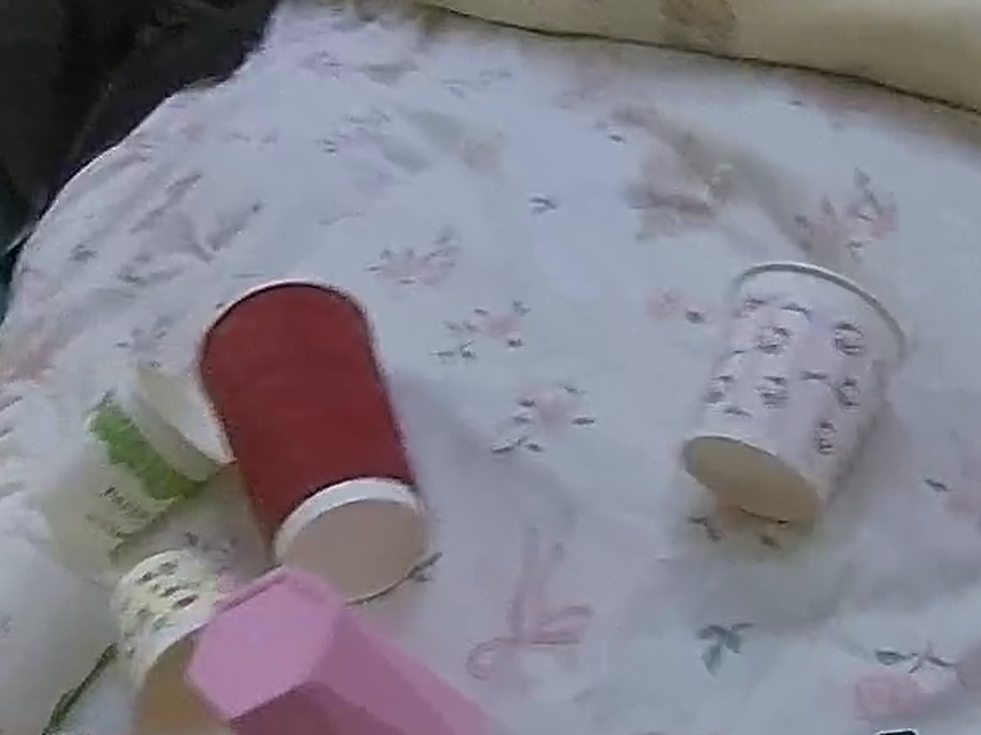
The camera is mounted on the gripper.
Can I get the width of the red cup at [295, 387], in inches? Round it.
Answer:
approximately 3 in
